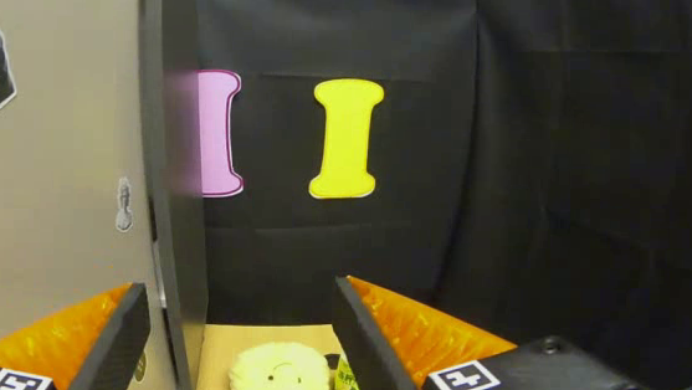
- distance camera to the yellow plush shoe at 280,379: 56.2 cm
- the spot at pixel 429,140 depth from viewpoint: 96.5 cm
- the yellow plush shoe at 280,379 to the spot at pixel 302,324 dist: 50.7 cm
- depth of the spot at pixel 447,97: 93.8 cm
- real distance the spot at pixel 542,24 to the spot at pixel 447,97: 30.8 cm
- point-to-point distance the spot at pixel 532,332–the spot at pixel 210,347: 70.1 cm
